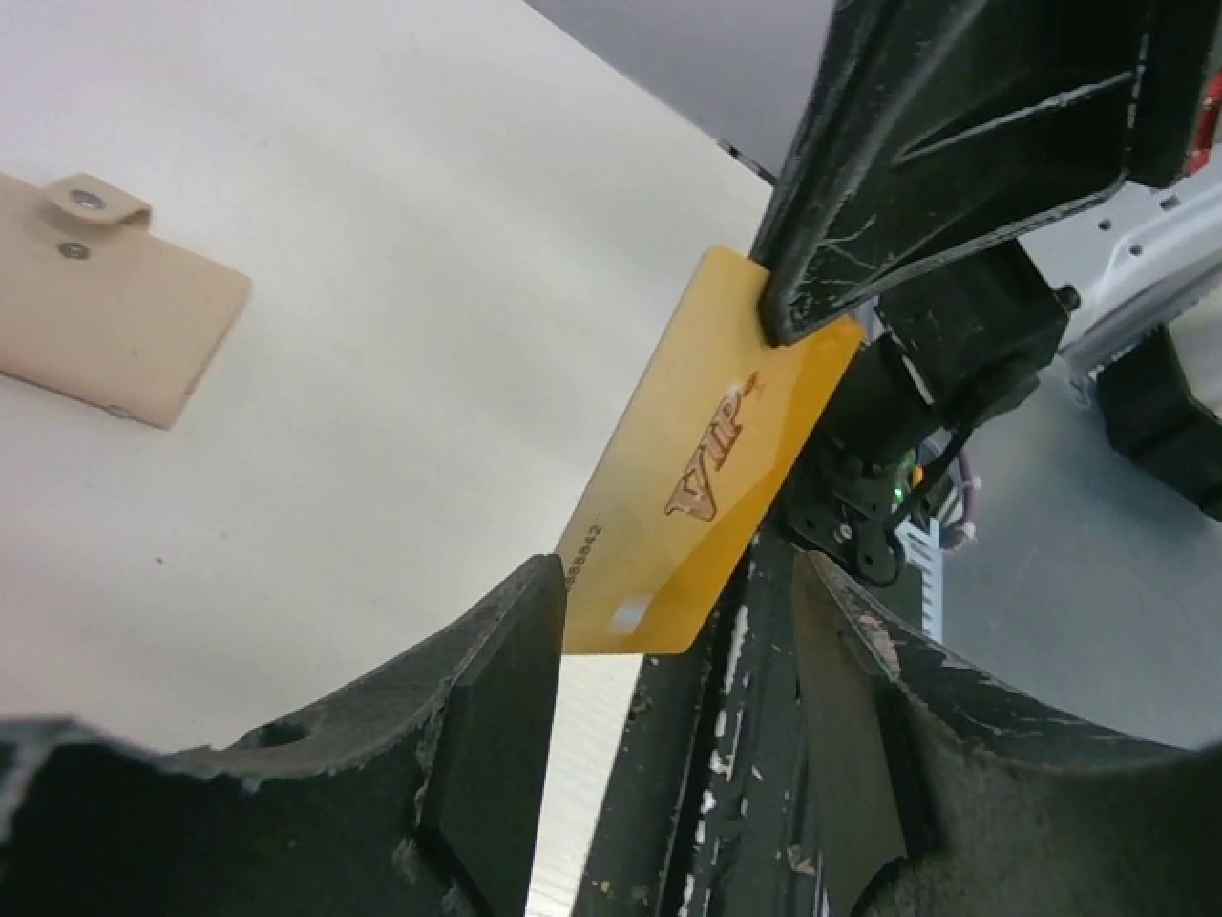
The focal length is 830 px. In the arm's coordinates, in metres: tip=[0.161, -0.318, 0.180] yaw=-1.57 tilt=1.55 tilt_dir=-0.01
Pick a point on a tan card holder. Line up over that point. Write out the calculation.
Tan card holder: at (23, 277)
Going straight down, the gripper lands at: (611, 624)
Gap right in the image ≈ -0.166 m
Gap up in the image ≈ 0.141 m
Image right, in the arm's axes = (cos(yaw), sin(yaw)) = (cos(-1.57), sin(-1.57)) = (0.001, -1.000)
Image up, in the arm's axes = (-sin(yaw), cos(yaw)) = (1.000, 0.001)
Move = gap right · image right + gap up · image up = -0.166 · (0.001, -1.000) + 0.141 · (1.000, 0.001) = (0.141, 0.166) m
New position = tip + move = (0.161, -0.318) + (0.141, 0.166) = (0.302, -0.152) m
Distance to move = √(0.141² + 0.166²) = 0.218 m
Lined up already (within 0.02 m)? 0.218 ≥ 0.02, so no
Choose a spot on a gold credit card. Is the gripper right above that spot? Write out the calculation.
Gold credit card: at (732, 392)
Going straight down, the gripper lands at: (611, 624)
Gap right in the image ≈ 0.004 m
Gap up in the image ≈ 0.032 m
Image right, in the arm's axes = (cos(yaw), sin(yaw)) = (cos(-1.57), sin(-1.57)) = (0.001, -1.000)
Image up, in the arm's axes = (-sin(yaw), cos(yaw)) = (1.000, 0.001)
Move = gap right · image right + gap up · image up = 0.004 · (0.001, -1.000) + 0.032 · (1.000, 0.001) = (0.032, -0.004) m
New position = tip + move = (0.161, -0.318) + (0.032, -0.004) = (0.193, -0.322) m
Distance to move = √(0.032² + (-0.004)²) = 0.032 m
Lined up (within 0.02 m)? 0.032 ≥ 0.02, so no
